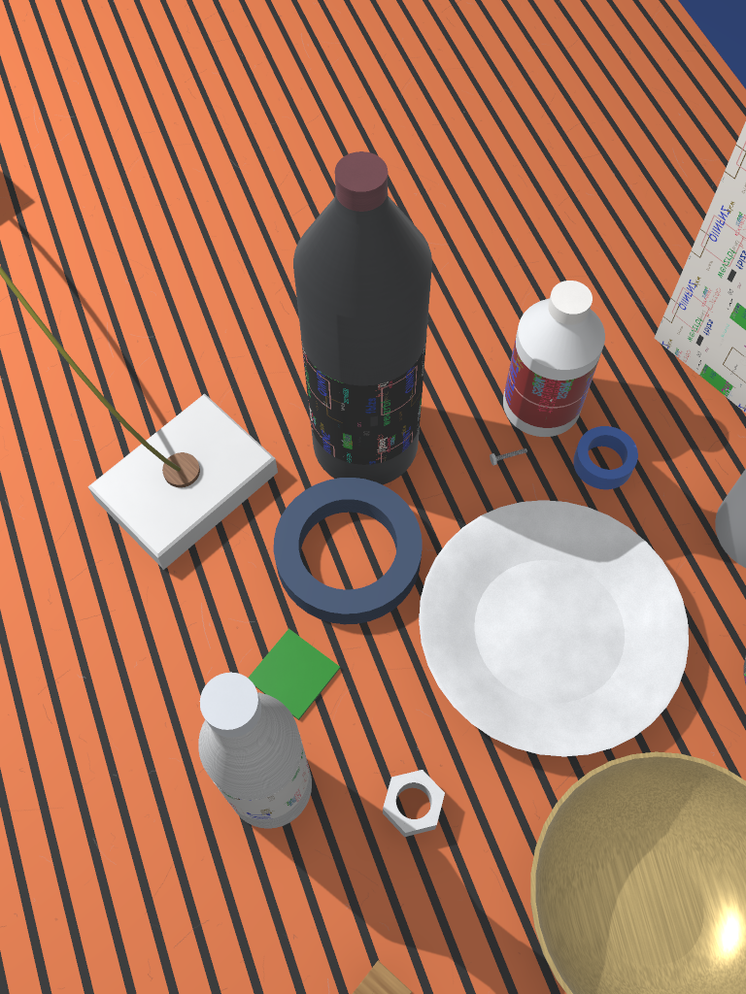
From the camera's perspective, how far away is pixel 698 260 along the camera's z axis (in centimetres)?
79.9

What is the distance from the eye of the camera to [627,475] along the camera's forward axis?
826 mm

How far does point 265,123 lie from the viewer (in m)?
1.018

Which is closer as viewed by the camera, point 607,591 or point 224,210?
point 607,591

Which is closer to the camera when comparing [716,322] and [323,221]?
[323,221]

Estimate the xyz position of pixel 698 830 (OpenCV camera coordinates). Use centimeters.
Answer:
(22.4, 22.9, 70.8)

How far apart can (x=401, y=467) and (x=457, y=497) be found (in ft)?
0.169

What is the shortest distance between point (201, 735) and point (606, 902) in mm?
306

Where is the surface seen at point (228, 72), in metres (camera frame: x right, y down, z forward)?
(-0.147, -0.433, 1.049)

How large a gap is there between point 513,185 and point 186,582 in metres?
0.492

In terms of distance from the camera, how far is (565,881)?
69.4cm

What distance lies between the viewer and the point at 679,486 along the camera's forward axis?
0.841 meters

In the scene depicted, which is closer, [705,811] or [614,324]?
[705,811]

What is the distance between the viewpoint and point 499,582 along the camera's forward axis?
800 mm

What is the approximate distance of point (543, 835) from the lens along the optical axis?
65.4 centimetres

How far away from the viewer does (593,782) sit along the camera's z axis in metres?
0.685

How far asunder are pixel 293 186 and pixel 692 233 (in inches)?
14.81

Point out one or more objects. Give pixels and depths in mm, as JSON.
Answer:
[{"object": "bottle", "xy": [363, 325], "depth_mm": 639}]
